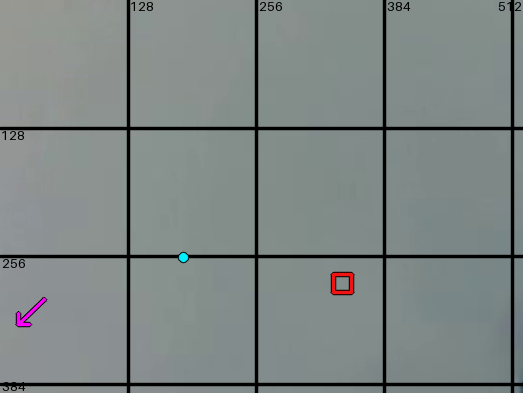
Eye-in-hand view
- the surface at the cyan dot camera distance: 220 millimetres
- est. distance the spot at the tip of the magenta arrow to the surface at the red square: 59 millimetres
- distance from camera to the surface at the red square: 215 millimetres
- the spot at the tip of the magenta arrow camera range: 217 millimetres
